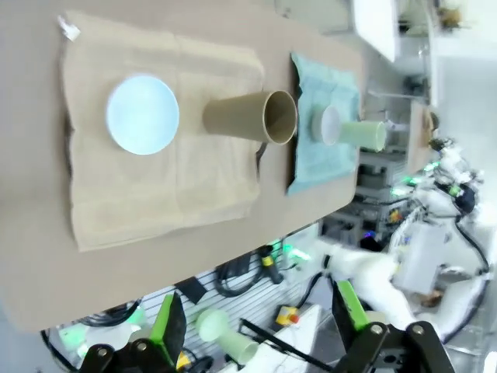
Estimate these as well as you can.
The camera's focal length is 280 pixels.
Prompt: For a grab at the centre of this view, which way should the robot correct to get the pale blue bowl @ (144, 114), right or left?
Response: left

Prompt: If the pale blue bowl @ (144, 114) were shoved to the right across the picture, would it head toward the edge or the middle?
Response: the middle

